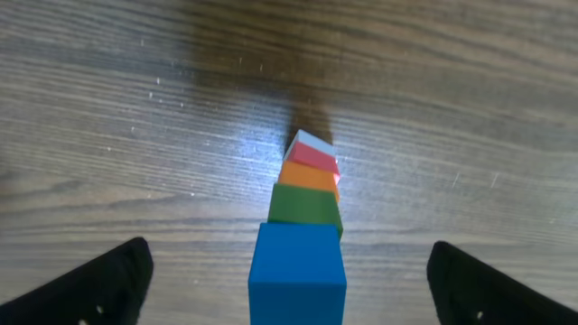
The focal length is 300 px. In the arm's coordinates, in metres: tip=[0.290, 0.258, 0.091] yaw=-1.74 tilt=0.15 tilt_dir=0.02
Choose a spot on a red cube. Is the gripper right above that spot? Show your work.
Red cube: at (314, 155)
Where the gripper would land: (288, 256)
Offset right in the picture ≈ 0.011 m
Offset up in the picture ≈ 0.013 m
Picture right, in the arm's axes = (cos(yaw), sin(yaw)) = (cos(-1.74), sin(-1.74)) = (-0.168, -0.986)
Picture up, in the arm's axes = (-sin(yaw), cos(yaw)) = (0.986, -0.168)
Move = offset right · picture right + offset up · picture up = 0.011 · (-0.168, -0.986) + 0.013 · (0.986, -0.168) = (0.011, -0.013) m
Target = tip + move = (0.290, 0.258) + (0.011, -0.013) = (0.301, 0.245) m
Distance to move = √(0.011² + (-0.013)²) = 0.017 m
Lined up (within 0.02 m)? 0.017 < 0.02, so yes
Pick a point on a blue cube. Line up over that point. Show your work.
Blue cube: at (296, 270)
Where the gripper would land: (288, 256)
Offset right in the picture ≈ 0.002 m
Offset up in the picture ≈ 0.004 m
Picture right, in the arm's axes = (cos(yaw), sin(yaw)) = (cos(-1.74), sin(-1.74)) = (-0.168, -0.986)
Picture up, in the arm's axes = (-sin(yaw), cos(yaw)) = (0.986, -0.168)
Move = offset right · picture right + offset up · picture up = 0.002 · (-0.168, -0.986) + 0.004 · (0.986, -0.168) = (0.004, -0.003) m
Target = tip + move = (0.290, 0.258) + (0.004, -0.003) = (0.294, 0.255) m
Distance to move = √(0.004² + (-0.003)²) = 0.005 m
Lined up to begin with (within 0.02 m)? 0.005 < 0.02, so yes
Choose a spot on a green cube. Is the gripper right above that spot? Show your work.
Green cube: at (305, 203)
Where the gripper would land: (288, 256)
Offset right in the picture ≈ 0.005 m
Offset up in the picture ≈ 0.010 m
Picture right, in the arm's axes = (cos(yaw), sin(yaw)) = (cos(-1.74), sin(-1.74)) = (-0.168, -0.986)
Picture up, in the arm's axes = (-sin(yaw), cos(yaw)) = (0.986, -0.168)
Move = offset right · picture right + offset up · picture up = 0.005 · (-0.168, -0.986) + 0.010 · (0.986, -0.168) = (0.009, -0.007) m
Target = tip + move = (0.290, 0.258) + (0.009, -0.007) = (0.299, 0.251) m
Distance to move = √(0.009² + (-0.007)²) = 0.011 m
Lined up (within 0.02 m)? 0.011 < 0.02, so yes
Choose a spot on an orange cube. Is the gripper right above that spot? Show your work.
Orange cube: at (308, 176)
Where the gripper would land: (288, 256)
Offset right in the picture ≈ 0.007 m
Offset up in the picture ≈ 0.012 m
Picture right, in the arm's axes = (cos(yaw), sin(yaw)) = (cos(-1.74), sin(-1.74)) = (-0.168, -0.986)
Picture up, in the arm's axes = (-sin(yaw), cos(yaw)) = (0.986, -0.168)
Move = offset right · picture right + offset up · picture up = 0.007 · (-0.168, -0.986) + 0.012 · (0.986, -0.168) = (0.011, -0.009) m
Target = tip + move = (0.290, 0.258) + (0.011, -0.009) = (0.301, 0.249) m
Distance to move = √(0.011² + (-0.009)²) = 0.014 m
Lined up (within 0.02 m)? 0.014 < 0.02, so yes
